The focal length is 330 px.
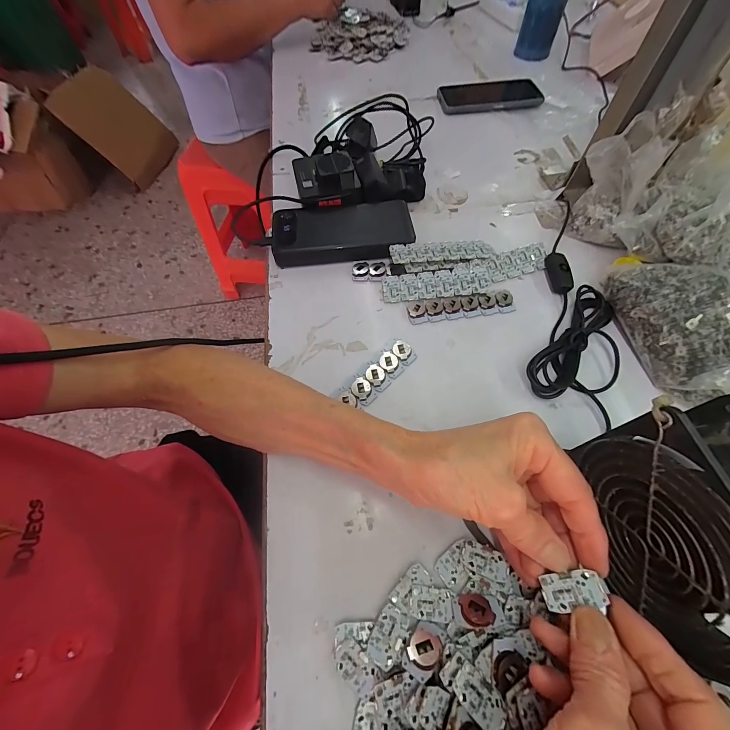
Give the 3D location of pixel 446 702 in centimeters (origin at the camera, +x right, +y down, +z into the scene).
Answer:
(4.5, 18.3, 17.9)

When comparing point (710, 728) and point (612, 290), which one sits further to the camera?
point (612, 290)

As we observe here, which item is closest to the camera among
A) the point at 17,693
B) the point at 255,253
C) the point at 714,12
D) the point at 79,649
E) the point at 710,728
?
the point at 710,728

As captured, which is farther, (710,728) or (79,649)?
(79,649)

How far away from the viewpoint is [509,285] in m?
0.348

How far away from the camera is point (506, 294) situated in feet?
1.106

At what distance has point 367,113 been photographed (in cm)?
42.4

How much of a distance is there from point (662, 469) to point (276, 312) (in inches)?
12.33

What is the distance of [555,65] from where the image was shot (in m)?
0.619

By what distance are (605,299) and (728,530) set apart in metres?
0.245

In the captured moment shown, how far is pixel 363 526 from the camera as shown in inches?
9.45

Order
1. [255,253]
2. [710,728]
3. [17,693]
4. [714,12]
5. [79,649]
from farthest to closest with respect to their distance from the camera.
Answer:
1. [255,253]
2. [714,12]
3. [79,649]
4. [17,693]
5. [710,728]

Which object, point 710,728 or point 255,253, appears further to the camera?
point 255,253

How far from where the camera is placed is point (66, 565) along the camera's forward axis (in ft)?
0.621

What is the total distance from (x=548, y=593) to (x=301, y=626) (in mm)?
151

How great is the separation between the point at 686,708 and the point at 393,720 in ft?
0.453

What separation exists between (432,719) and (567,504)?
135 mm

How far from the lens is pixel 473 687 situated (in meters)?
0.179

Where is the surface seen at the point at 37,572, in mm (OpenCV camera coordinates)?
(-178, 113, 179)

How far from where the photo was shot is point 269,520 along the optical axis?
0.794 ft

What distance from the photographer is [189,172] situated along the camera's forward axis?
3.396ft

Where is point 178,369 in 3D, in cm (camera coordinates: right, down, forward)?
(-14.3, 0.4, 25.1)

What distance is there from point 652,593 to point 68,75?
9.926 ft
